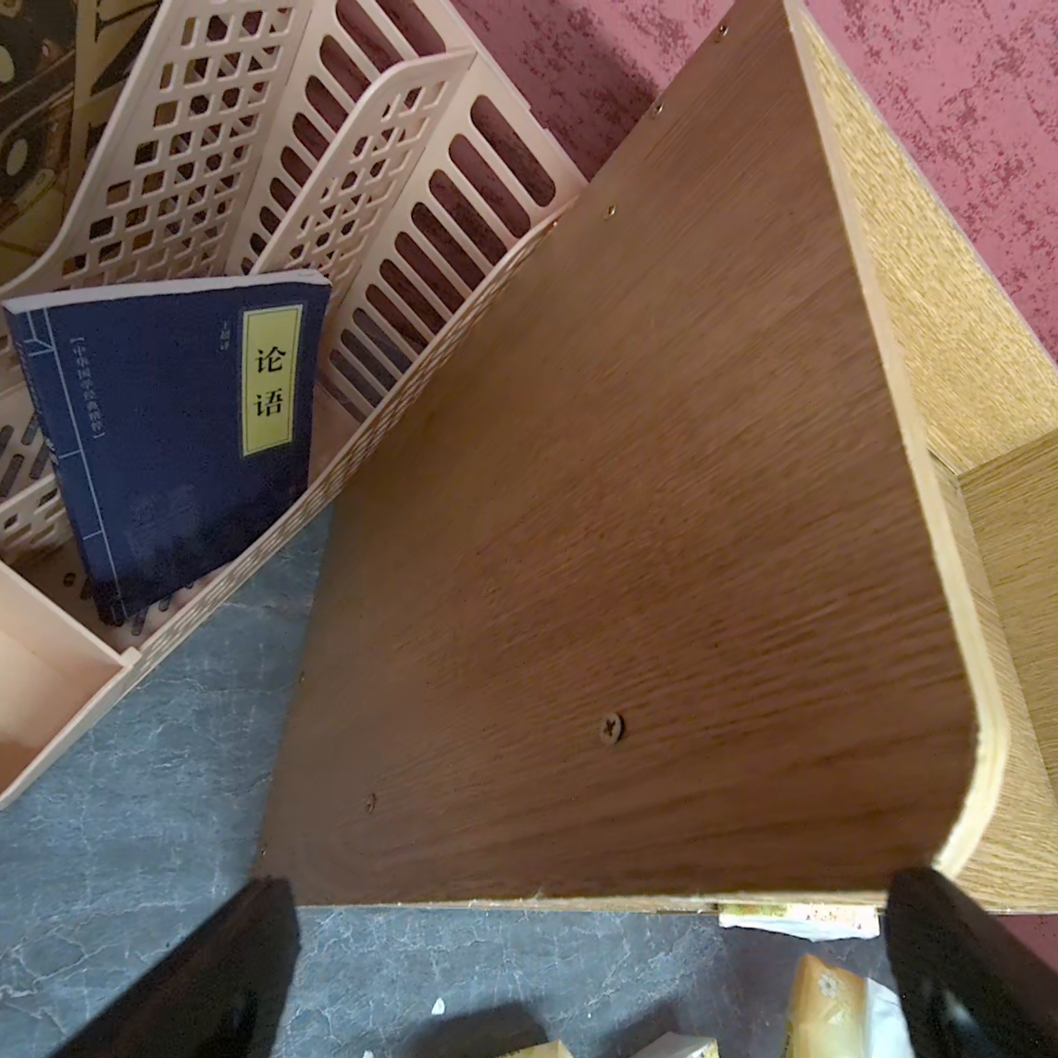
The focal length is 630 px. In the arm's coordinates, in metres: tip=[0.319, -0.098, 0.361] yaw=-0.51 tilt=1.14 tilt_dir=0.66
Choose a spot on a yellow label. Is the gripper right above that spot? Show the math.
Yellow label: pixel (269, 326)
Where the gripper would land: (161, 927)
Gap right in the picture ~ -0.053 m (measured parallel to the ground, though from here the point appears right of the landing spot)
Gap up in the picture ~ 0.249 m
Picture right, in the arm's axes = (cos(yaw), sin(yaw)) = (cos(-0.51), sin(-0.51)) = (0.873, -0.488)
Picture up, in the arm's axes = (-sin(yaw), cos(yaw)) = (0.488, 0.873)
Move = gap right * picture right + gap up * picture up = -0.053 * (0.873, -0.488) + 0.249 * (0.488, 0.873) = (0.075, 0.243) m
New position = tip + move = (0.319, -0.098) + (0.075, 0.243) = (0.394, 0.145) m
Distance to move = sqrt(0.075**2 + 0.243**2) = 0.254 m
Lined up (within 0.02 m)? 0.254 >= 0.02, so no
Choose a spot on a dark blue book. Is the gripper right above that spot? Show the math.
Dark blue book: pixel (170, 372)
Where the gripper would land: (161, 927)
Gap right in the picture ~ -0.083 m
Gap up in the picture ~ 0.212 m
Picture right, in the arm's axes = (cos(yaw), sin(yaw)) = (cos(-0.51), sin(-0.51)) = (0.873, -0.488)
Picture up, in the arm's axes = (-sin(yaw), cos(yaw)) = (0.488, 0.873)
Move = gap right * picture right + gap up * picture up = -0.083 * (0.873, -0.488) + 0.212 * (0.488, 0.873) = (0.031, 0.226) m
New position = tip + move = (0.319, -0.098) + (0.031, 0.226) = (0.350, 0.128) m
Distance to move = sqrt(0.031**2 + 0.226**2) = 0.228 m
Lined up (within 0.02 m)? 0.228 >= 0.02, so no
